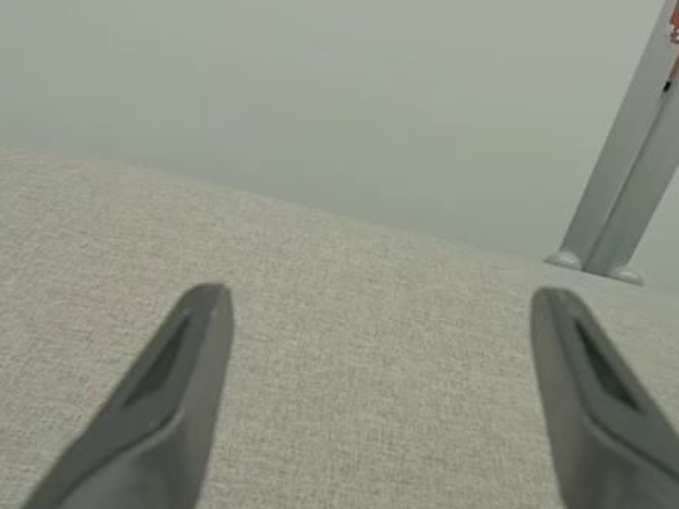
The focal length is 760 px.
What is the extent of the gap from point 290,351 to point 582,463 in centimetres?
23.4

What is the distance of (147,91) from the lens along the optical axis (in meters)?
0.722

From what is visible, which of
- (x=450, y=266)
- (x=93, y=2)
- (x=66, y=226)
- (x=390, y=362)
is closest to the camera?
(x=390, y=362)

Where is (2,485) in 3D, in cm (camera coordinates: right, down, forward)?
(-10.3, 7.1, 23.0)

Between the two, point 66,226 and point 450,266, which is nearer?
point 66,226

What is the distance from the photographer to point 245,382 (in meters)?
0.288

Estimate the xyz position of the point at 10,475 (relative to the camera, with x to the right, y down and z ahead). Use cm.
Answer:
(-10.2, 6.9, 23.3)

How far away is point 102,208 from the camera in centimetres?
38.9

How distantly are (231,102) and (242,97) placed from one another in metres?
0.012

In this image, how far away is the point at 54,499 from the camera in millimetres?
71

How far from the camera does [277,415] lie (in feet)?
0.907

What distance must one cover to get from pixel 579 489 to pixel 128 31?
0.691m

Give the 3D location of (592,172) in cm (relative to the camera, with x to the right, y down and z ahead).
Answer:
(24.5, -8.0, 72.2)

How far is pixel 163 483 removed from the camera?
0.262 ft

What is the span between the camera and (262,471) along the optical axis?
0.252m

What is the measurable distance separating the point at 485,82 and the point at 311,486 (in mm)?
518

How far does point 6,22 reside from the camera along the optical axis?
0.701m

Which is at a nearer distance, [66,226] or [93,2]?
[66,226]

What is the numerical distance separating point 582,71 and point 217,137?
0.347 m

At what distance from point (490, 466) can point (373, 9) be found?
19.34 inches

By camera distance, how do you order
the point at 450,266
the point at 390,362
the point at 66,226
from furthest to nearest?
the point at 450,266 > the point at 66,226 > the point at 390,362

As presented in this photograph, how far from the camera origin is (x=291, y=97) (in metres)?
0.712
